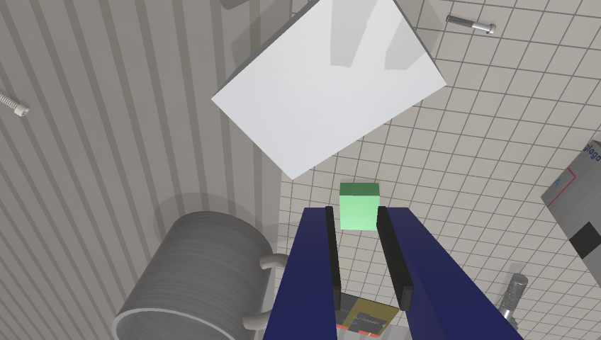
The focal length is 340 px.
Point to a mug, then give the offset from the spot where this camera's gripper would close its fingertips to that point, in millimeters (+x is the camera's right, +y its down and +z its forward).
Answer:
(202, 283), offset (-77, 57, 113)

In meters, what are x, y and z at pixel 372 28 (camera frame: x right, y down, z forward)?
(0.028, -0.055, 0.133)

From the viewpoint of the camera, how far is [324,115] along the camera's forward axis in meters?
0.158

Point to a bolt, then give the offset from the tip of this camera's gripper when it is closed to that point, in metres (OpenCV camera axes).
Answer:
[472, 24], offset (0.065, -0.082, 0.061)

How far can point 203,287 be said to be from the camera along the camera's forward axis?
0.212 meters

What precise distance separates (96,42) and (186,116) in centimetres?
6.3

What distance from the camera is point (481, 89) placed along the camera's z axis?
0.597 feet

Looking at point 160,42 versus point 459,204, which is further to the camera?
point 459,204

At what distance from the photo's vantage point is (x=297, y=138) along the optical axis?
167mm

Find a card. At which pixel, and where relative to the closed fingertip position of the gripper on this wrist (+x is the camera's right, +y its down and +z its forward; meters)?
[363, 315], offset (0.042, 0.120, 0.214)

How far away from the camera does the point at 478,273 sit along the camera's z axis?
0.264 metres

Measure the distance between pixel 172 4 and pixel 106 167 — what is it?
135mm

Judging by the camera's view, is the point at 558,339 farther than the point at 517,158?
Yes

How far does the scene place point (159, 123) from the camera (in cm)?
22.3

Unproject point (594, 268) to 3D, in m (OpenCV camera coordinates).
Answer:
(0.143, 0.048, 0.167)

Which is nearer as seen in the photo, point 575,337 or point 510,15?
point 510,15

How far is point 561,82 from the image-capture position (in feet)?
0.572

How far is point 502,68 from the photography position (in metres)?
0.174

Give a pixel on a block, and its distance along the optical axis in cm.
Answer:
[328, 80], 14.8 cm

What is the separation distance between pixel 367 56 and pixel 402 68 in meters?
0.015

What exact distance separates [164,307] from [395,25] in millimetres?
189
